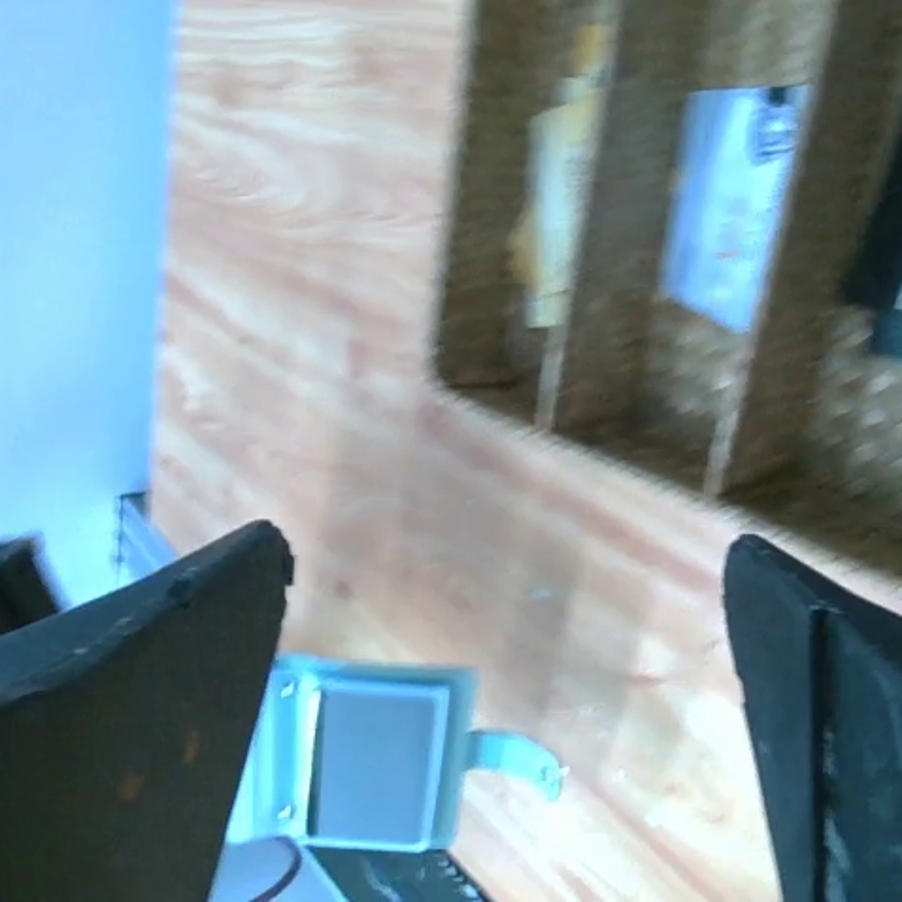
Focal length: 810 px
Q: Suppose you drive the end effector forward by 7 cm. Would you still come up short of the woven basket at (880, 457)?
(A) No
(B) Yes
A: B
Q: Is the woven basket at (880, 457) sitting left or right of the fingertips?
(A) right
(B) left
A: A
